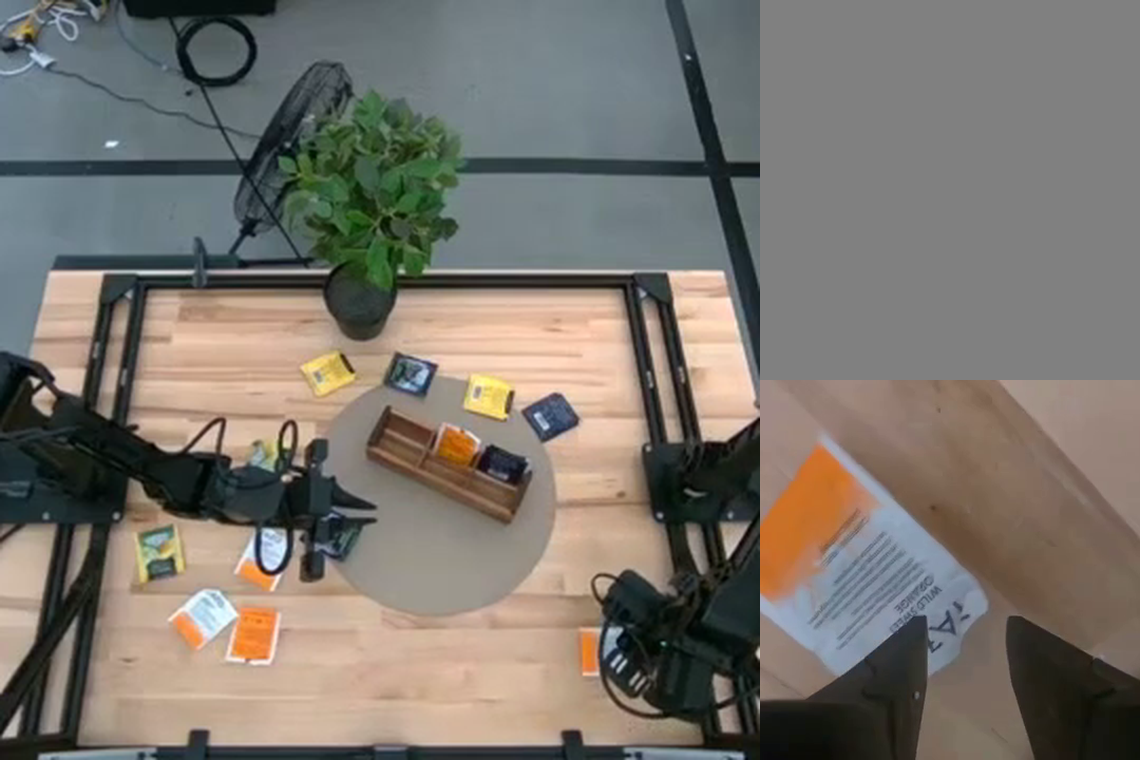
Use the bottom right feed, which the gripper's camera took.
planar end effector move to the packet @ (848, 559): 4.1 centimetres left, 1.9 centimetres up
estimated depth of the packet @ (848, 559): 11.4 centimetres
